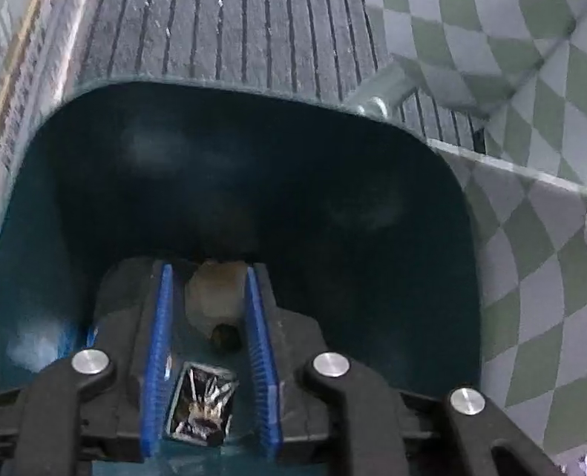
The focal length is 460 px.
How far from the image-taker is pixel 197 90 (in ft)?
0.659

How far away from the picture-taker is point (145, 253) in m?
0.418

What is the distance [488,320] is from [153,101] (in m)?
0.205

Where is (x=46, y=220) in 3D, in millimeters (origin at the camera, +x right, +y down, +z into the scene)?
(-127, -6, 212)

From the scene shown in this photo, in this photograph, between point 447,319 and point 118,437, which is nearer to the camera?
point 118,437

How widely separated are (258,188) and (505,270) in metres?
0.157

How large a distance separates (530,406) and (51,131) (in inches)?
9.88

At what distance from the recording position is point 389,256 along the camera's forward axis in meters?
0.292

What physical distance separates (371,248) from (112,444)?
9.97 inches

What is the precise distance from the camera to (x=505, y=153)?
0.275 metres

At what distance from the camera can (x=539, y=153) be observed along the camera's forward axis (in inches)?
9.47

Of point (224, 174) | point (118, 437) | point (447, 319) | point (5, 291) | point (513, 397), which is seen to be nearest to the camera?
point (118, 437)

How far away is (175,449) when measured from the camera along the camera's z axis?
39.1 centimetres

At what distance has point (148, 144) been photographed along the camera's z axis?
230 mm

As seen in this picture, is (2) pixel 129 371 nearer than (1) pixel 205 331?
Yes

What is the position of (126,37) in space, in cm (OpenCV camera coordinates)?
(-20.3, -24.8, 49.9)

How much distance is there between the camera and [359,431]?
0.228 feet

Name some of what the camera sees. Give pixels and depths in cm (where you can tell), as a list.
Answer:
- pale crumpled scrap [215,288]: 44.2 cm
- teal trash bin [62,232]
- shiny dark wrapper [201,407]: 40.4 cm
